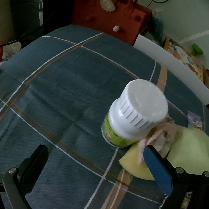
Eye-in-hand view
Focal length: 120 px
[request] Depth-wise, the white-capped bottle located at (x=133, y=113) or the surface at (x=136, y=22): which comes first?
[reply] the white-capped bottle located at (x=133, y=113)
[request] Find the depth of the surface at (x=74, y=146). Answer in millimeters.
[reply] ~156 millimeters
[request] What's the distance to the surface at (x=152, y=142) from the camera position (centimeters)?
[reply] ~11.9 centimeters
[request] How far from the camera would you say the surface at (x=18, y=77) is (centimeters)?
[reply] ~17.7 centimeters
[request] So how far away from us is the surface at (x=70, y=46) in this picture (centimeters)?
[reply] ~25.3 centimeters
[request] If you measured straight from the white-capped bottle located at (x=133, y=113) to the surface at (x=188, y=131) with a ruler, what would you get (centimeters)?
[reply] ~10.6 centimeters
